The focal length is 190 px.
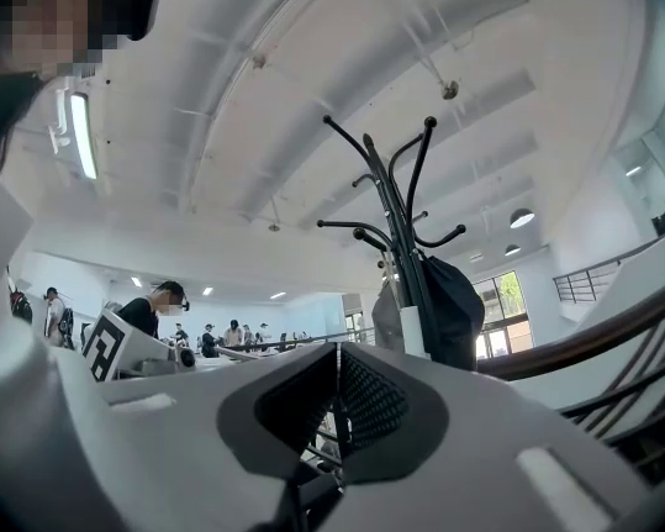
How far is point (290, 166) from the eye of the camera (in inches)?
106.67

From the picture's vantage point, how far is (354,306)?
5.31 metres

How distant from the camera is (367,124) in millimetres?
2181

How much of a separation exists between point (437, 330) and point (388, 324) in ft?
0.34

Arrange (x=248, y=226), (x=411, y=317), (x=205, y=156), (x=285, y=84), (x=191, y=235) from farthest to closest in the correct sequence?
(x=248, y=226), (x=191, y=235), (x=205, y=156), (x=285, y=84), (x=411, y=317)

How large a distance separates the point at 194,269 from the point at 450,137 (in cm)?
501.7

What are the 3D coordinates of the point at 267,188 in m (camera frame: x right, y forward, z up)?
(-1.193, 3.122, 1.391)

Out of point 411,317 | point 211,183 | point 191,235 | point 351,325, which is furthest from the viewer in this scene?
point 351,325

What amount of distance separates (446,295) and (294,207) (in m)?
3.79

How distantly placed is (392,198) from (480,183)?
437.6cm

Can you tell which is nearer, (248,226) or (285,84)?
(285,84)

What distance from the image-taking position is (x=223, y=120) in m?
1.72

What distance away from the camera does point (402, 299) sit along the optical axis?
0.37 m

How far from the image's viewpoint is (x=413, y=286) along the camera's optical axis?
341 mm

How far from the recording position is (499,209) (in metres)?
3.67

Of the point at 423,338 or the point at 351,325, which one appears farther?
the point at 351,325

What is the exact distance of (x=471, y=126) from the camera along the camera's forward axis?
2091 mm

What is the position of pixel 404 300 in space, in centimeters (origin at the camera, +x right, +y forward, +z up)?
(14.5, 36.4, -7.2)

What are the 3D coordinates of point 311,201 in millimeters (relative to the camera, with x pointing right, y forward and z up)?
(-439, 3699, 1318)

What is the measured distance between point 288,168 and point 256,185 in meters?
0.69

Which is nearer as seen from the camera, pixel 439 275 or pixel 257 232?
pixel 439 275

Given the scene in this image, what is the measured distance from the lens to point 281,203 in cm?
351.9

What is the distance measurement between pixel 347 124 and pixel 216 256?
3.19m
